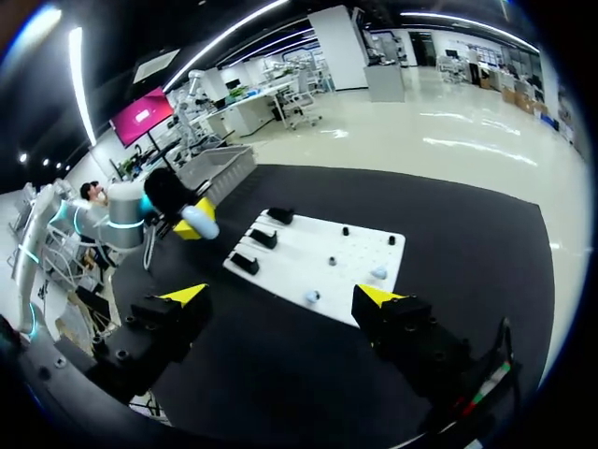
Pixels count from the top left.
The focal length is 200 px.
Question: Is the separation between the spot at pixel (x=348, y=218) and the camera under 200 mm?
1: No
2: Yes
Answer: 1

Question: If you measured straight from the spot at pixel (x=436, y=96) to the spot at pixel (x=405, y=79) with a ruler, what would you get?
1: 1909 mm
2: 513 mm
3: 990 mm
4: 3682 mm
Answer: 1

Question: What distance is the spot at pixel (x=394, y=145) from the camera at?
1: 1822 mm
2: 3996 mm
3: 379 mm
4: 831 mm
Answer: 1

Question: Based on this photo, what's the distance between the spot at pixel (x=314, y=331) and the spot at pixel (x=310, y=238)?
1: 337 mm
2: 698 mm
3: 163 mm
Answer: 3

Question: Where along the depth axis is the spot at pixel (x=271, y=167), counting from the camera?
1: 1052 mm
2: 3248 mm
3: 599 mm
4: 1849 mm
Answer: 3

